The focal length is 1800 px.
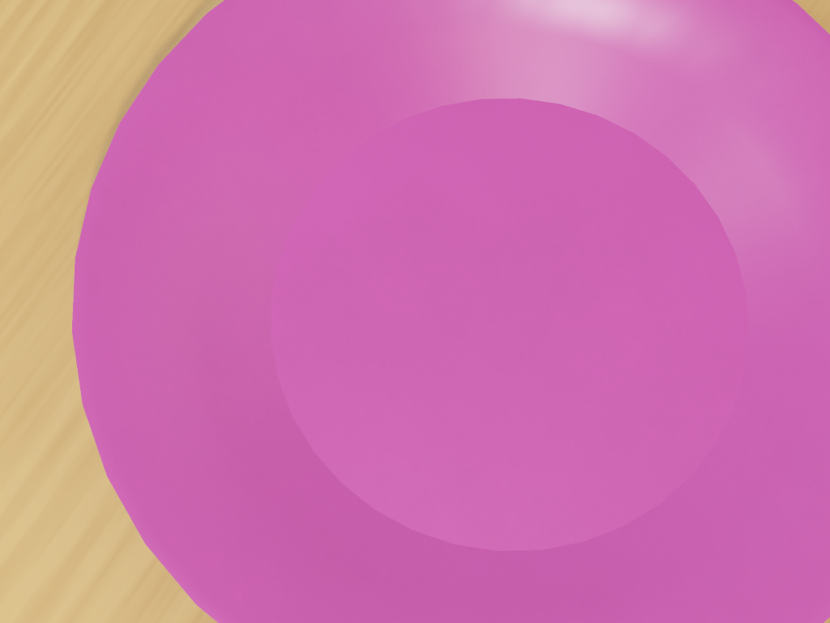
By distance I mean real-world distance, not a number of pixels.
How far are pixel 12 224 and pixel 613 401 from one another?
0.136 meters

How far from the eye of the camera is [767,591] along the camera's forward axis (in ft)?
1.149

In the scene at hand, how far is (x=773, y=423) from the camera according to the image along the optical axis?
0.371 meters

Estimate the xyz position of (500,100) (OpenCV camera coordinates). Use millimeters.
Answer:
(19, -47, 399)

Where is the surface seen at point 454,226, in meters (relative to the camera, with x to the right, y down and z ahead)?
(0.009, -0.018, 0.389)

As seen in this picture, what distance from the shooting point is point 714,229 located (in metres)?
0.390

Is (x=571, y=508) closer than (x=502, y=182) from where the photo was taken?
Yes

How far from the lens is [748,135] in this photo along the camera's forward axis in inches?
15.35

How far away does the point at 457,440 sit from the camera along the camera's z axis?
0.374 m

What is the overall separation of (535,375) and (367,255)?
4.5 cm

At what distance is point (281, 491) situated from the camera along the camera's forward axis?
0.365 m

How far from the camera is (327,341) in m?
0.381

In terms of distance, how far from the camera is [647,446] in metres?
0.373

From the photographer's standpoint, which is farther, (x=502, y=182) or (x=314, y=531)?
(x=502, y=182)

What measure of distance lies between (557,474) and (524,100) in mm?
85

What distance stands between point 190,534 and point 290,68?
106 mm

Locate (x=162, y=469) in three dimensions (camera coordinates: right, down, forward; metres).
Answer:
(-0.050, 0.031, 0.357)

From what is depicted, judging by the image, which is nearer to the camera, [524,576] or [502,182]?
[524,576]

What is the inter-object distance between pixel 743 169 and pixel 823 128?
0.062ft

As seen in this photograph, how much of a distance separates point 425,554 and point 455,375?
0.039 meters

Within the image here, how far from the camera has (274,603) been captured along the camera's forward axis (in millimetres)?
348
